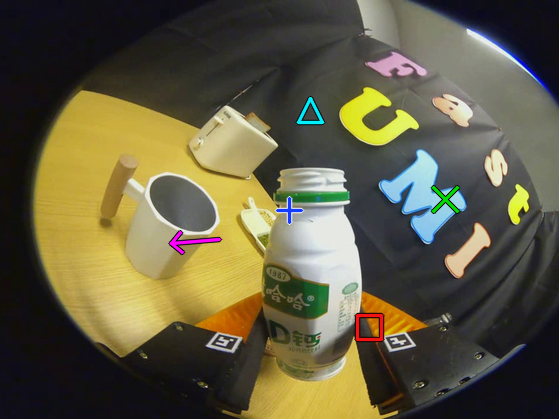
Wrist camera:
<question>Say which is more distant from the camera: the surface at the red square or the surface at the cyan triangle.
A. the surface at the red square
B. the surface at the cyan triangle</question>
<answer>B. the surface at the cyan triangle</answer>
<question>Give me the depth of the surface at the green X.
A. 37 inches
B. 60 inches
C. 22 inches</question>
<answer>C. 22 inches</answer>
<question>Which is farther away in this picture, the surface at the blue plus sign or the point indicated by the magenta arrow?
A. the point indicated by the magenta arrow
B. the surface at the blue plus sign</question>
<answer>A. the point indicated by the magenta arrow</answer>
